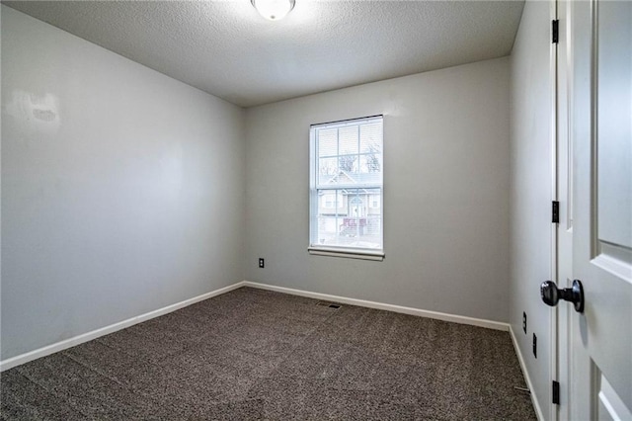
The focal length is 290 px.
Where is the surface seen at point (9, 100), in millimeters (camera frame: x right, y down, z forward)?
(-2150, -772, 2037)

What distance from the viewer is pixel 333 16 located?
2.12 m

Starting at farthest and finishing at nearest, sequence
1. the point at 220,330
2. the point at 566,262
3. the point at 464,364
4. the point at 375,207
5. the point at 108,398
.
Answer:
the point at 375,207
the point at 220,330
the point at 464,364
the point at 108,398
the point at 566,262

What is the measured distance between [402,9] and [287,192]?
2321 mm

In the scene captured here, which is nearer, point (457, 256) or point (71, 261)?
point (71, 261)

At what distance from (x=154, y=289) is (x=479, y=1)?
12.1 ft

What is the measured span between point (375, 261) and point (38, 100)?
3.26 m

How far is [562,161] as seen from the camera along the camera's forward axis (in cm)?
122

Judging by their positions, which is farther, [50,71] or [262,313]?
[262,313]

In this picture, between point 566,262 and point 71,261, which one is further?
point 71,261

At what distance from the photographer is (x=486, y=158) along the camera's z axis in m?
2.71

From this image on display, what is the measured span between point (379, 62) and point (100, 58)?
8.25 ft

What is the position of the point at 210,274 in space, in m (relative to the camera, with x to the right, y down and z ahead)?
(-1.32, 0.80, 3.65)

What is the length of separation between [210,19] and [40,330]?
266 cm

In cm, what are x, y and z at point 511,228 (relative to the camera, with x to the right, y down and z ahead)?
(171, 16, 255)

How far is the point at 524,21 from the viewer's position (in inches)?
77.6

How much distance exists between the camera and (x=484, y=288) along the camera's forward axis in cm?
274

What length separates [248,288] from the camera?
13.2 feet

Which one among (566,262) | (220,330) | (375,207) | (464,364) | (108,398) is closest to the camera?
(566,262)

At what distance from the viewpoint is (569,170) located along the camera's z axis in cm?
116

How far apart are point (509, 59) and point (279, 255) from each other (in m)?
3.21

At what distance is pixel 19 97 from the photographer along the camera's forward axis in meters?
2.08

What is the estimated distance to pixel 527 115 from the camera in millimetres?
1841
